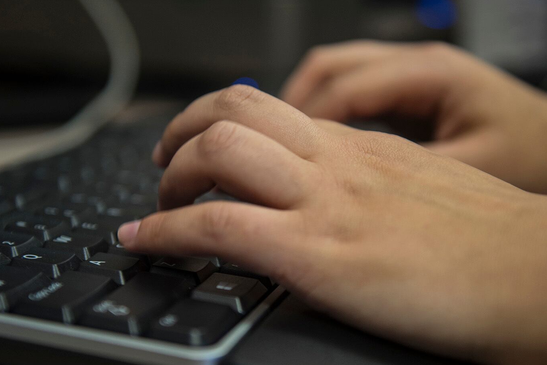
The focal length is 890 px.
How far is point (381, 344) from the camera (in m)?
0.255
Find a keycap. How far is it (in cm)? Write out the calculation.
Pixel: (135, 303)
Endpoints: (81, 325), (185, 281)
Apparent size = √((185 − 81)² + (325 − 281)²) = 113 px
Physical size ≈ 3.3 cm
Distance from the camera = focal length × physical size ÷ apparent size = 890 × 3.3 ÷ 113 = 26.0 cm
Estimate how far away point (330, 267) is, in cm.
26.4
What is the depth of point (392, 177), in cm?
29.4
